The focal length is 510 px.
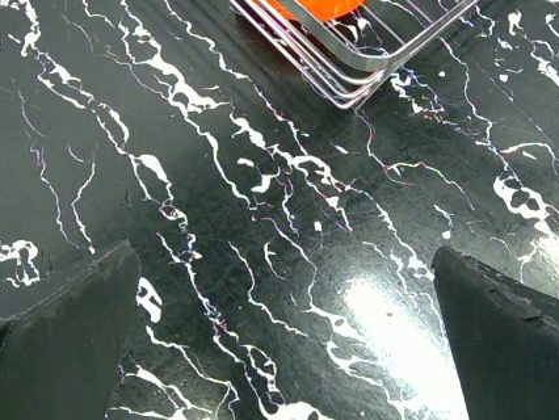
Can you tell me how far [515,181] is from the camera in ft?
1.203

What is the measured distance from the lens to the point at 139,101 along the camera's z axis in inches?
14.68

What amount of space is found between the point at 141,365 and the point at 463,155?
266mm

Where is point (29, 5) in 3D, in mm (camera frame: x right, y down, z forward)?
(-192, -157, 390)

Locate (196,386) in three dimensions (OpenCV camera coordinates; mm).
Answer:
(-52, 111, 326)

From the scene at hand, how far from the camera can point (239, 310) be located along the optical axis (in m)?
0.338

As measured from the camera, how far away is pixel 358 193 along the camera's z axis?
36.1cm

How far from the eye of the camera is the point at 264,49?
0.387 m

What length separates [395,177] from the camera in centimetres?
36.5

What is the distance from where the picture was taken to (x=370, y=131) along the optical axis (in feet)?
1.223

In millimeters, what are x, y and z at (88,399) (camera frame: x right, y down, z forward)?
(-42, 42, 115)

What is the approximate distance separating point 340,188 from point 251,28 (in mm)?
144

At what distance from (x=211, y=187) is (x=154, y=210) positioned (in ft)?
0.139

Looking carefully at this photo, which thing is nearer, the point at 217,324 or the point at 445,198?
the point at 217,324

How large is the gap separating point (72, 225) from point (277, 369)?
0.167 metres

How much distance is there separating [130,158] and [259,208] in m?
0.097

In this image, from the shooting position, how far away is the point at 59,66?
0.378 metres

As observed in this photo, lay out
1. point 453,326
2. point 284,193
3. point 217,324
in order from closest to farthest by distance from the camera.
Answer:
1. point 453,326
2. point 217,324
3. point 284,193

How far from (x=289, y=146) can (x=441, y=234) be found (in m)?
0.124

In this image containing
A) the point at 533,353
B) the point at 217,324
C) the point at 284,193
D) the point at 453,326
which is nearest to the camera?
the point at 533,353

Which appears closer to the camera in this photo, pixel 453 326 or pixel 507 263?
pixel 453 326

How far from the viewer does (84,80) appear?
0.376 m

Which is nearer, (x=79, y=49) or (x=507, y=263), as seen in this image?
(x=507, y=263)
